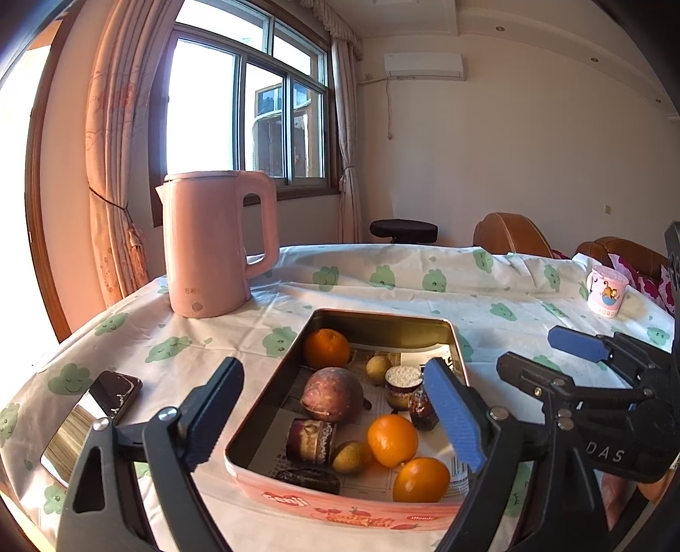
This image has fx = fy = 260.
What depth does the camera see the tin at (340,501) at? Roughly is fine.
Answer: 0.10 meters
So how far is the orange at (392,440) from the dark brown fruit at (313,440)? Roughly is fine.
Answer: 0.05 meters
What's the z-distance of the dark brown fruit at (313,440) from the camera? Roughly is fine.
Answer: 0.15 meters
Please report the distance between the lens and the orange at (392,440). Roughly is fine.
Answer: 0.15 meters
